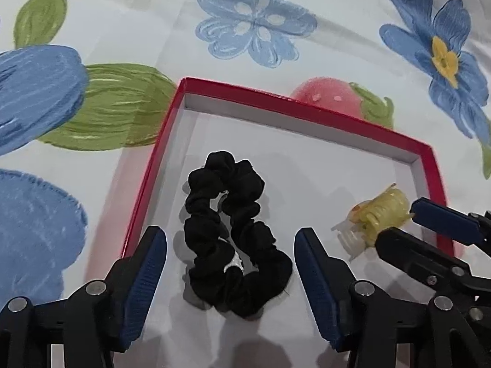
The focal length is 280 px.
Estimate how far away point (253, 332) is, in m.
0.13
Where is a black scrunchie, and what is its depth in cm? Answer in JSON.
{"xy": [236, 240], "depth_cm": 14.5}
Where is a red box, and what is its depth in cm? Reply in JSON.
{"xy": [430, 172], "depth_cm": 19.4}
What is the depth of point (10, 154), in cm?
13.2
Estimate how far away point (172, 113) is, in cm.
16.7
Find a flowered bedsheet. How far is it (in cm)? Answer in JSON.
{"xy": [243, 14], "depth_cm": 23.4}
